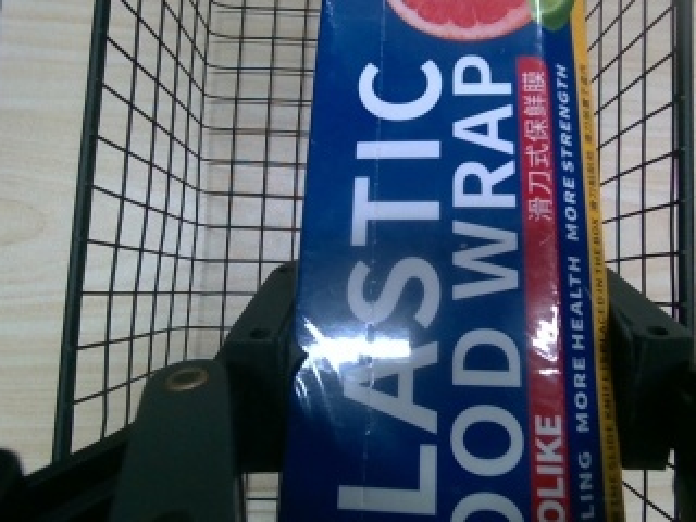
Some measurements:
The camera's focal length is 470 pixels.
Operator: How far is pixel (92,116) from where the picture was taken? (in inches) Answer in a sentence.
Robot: The depth of pixel (92,116) is 4.8 inches.
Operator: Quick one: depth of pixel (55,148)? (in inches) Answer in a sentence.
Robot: Measured from the camera, pixel (55,148) is 7.7 inches away.
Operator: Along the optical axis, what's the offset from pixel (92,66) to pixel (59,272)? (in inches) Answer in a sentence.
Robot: Behind pixel (92,66), at a greater camera distance, sits pixel (59,272), by 2.7 inches.
